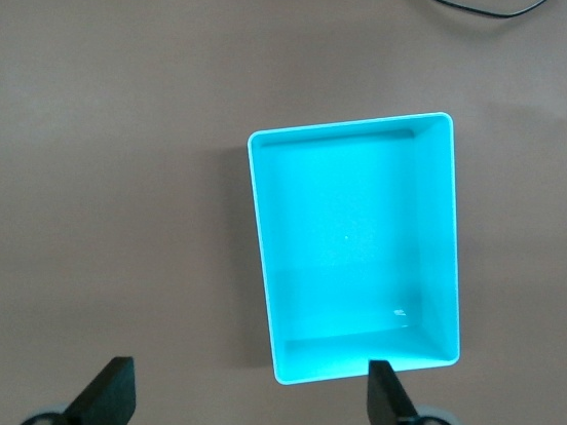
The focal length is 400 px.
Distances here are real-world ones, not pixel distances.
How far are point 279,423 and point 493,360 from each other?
1.156 feet

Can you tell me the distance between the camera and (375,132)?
0.561 m

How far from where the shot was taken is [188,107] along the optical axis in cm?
55.2

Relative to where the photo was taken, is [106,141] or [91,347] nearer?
[106,141]

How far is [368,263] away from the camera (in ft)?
1.944

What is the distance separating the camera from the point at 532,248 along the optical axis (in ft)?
1.961

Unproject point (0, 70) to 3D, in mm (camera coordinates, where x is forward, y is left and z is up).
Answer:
(536, 383, 193)

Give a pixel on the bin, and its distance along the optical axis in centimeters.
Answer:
(443, 240), 51.7 centimeters

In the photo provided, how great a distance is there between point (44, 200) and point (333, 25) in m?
0.473

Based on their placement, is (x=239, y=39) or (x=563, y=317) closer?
(x=239, y=39)

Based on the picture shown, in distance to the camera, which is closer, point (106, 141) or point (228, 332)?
point (106, 141)

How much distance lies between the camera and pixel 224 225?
0.575 meters

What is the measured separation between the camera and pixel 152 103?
0.549m

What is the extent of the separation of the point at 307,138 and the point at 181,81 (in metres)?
0.190

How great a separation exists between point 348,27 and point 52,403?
27.96 inches

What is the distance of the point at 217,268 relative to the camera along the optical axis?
0.583 m

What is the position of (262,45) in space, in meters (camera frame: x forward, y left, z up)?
(0.545, 0.029, 0.227)

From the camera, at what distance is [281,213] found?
1.892 ft
